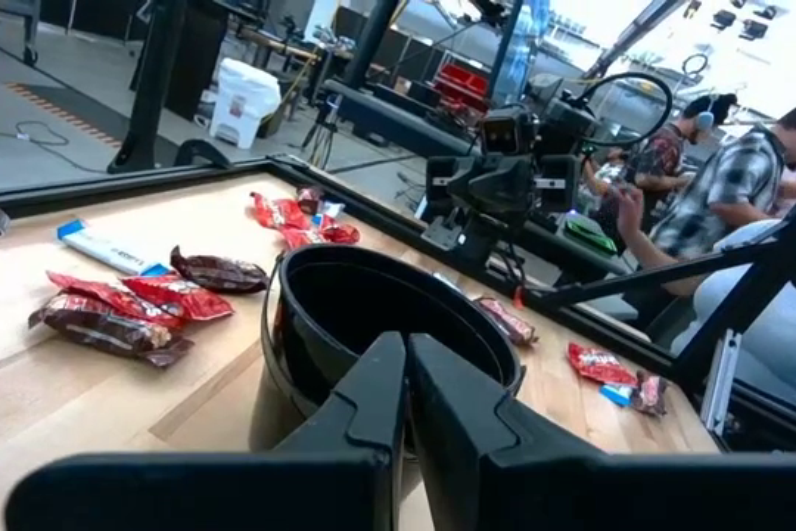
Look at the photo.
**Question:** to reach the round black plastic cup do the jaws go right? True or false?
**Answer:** false

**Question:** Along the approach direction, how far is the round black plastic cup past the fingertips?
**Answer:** approx. 21.6 cm

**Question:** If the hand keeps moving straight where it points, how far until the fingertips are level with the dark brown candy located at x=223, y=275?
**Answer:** approx. 30.0 cm

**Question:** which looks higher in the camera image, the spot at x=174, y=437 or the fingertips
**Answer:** the fingertips

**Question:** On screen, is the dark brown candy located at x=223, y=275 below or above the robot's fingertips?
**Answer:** above

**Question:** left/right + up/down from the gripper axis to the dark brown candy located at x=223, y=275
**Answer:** left: 13.6 cm / down: 9.3 cm

